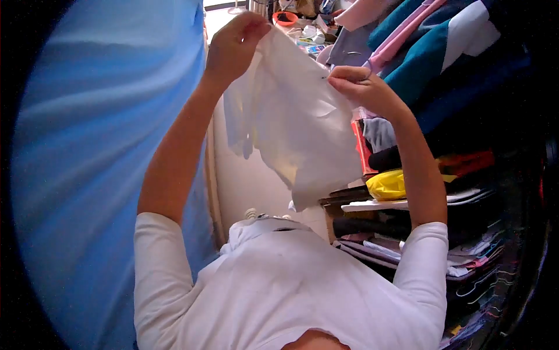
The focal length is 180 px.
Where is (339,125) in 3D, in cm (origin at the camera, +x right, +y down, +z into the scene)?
(9.6, -9.0, 29.1)

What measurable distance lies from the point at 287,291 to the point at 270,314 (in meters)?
0.040

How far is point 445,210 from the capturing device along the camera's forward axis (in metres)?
0.208

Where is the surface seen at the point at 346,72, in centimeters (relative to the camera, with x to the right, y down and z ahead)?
(8.8, -14.7, 21.1)

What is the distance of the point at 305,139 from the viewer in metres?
0.384

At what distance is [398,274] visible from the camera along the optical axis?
0.215 metres

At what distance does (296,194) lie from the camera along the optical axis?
657mm

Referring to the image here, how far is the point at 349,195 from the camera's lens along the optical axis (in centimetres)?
108.5

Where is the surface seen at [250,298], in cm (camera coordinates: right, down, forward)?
(-3.8, 13.7, 16.8)

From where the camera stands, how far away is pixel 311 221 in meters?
1.237

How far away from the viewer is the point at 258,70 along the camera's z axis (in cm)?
26.1

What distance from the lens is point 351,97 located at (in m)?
0.234

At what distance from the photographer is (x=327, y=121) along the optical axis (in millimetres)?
295
